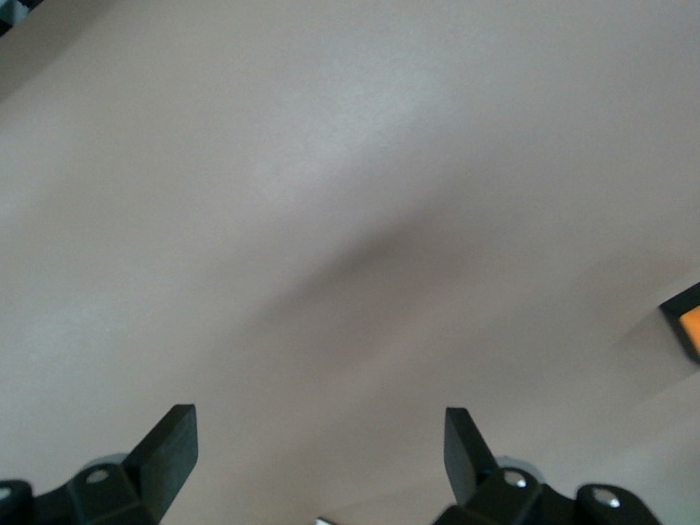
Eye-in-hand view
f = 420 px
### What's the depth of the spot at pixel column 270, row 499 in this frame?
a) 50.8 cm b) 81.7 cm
a)

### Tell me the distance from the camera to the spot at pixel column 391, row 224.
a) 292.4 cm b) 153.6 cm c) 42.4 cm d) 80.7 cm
c)

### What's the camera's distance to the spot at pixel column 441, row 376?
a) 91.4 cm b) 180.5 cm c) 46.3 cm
c)

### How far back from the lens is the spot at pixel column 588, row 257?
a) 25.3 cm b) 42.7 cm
b)

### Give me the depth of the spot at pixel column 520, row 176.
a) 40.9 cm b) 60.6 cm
a)

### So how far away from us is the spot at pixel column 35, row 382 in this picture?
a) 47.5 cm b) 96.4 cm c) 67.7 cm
a)

